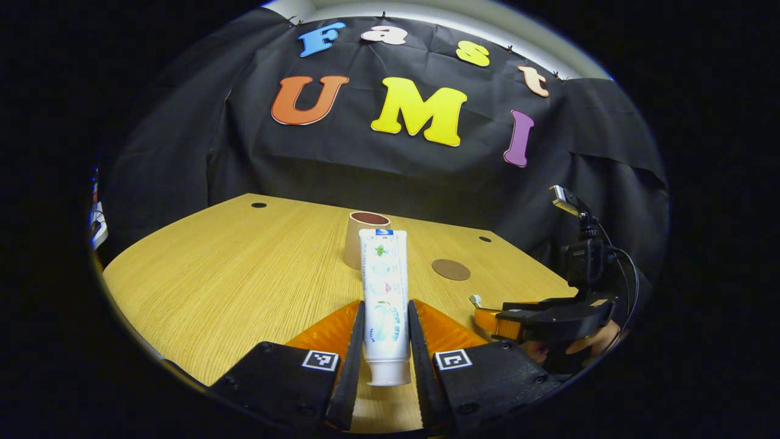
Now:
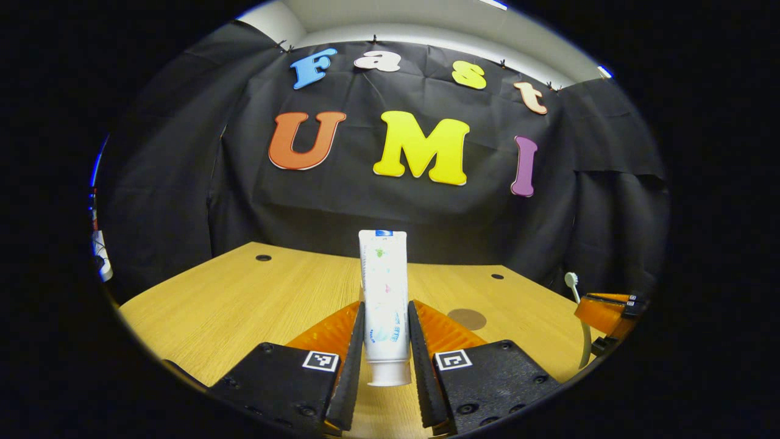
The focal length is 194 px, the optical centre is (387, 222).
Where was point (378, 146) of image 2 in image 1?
[377, 106]
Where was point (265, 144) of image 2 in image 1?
[269, 103]
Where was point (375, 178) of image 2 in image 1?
[372, 134]
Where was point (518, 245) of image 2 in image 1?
[508, 211]
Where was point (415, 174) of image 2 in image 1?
[411, 132]
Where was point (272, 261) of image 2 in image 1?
[266, 207]
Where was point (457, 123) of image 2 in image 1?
[456, 92]
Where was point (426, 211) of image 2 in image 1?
[419, 168]
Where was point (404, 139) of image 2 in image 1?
[403, 101]
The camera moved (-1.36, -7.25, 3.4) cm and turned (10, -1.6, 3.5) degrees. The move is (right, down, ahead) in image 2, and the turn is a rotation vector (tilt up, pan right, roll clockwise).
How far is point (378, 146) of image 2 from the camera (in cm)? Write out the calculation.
Match in image 1: (377, 106)
Lens distortion: too large to triangulate
Estimated depth ≈ 70.2 cm
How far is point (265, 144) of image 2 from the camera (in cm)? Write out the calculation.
Match in image 1: (269, 103)
Lens distortion: too large to triangulate
Estimated depth ≈ 66.6 cm
